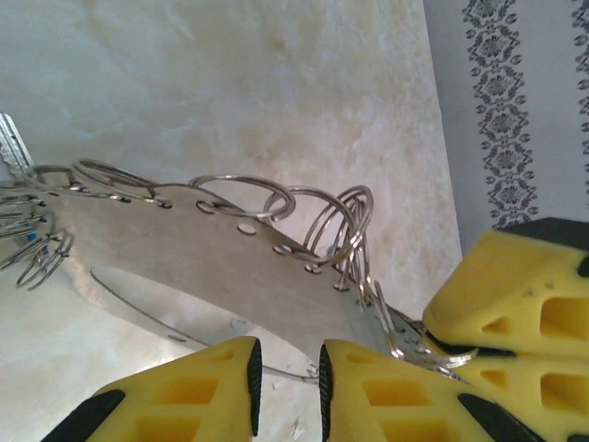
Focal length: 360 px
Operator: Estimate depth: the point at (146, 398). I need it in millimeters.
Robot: Somewhere near 63 mm.
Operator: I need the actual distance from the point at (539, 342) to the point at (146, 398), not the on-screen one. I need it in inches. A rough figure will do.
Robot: Approximately 3 in.
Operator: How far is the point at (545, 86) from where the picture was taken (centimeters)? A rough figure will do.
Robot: Looks like 54 cm.
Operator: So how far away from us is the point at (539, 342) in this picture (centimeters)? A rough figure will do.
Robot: The camera is 9 cm from the point at (539, 342).
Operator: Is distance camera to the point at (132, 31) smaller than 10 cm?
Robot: no
